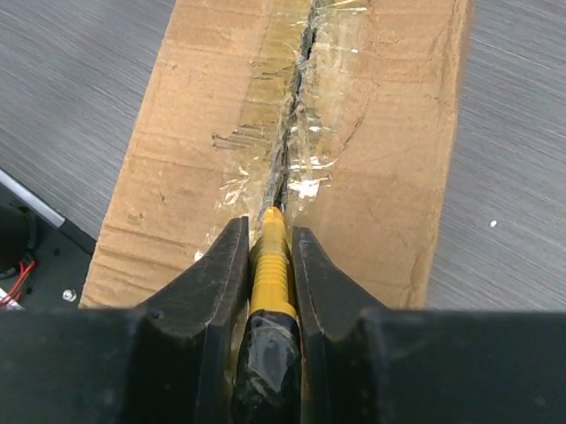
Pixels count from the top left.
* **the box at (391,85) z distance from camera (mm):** 199
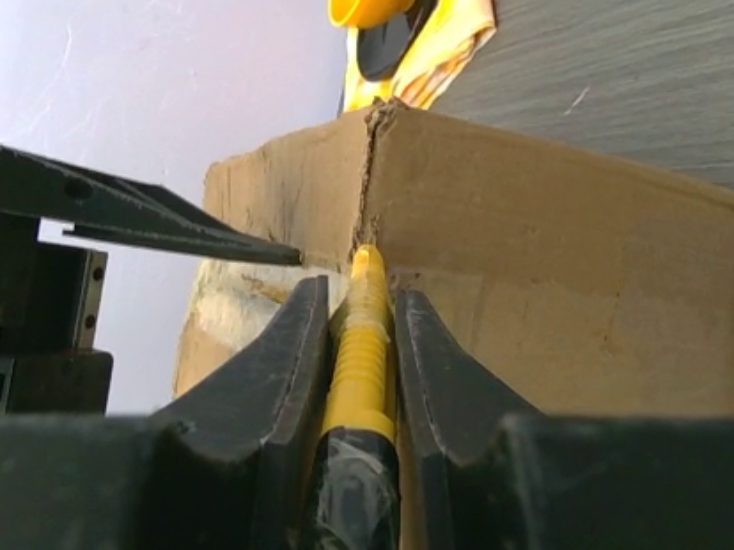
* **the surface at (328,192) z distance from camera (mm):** 231
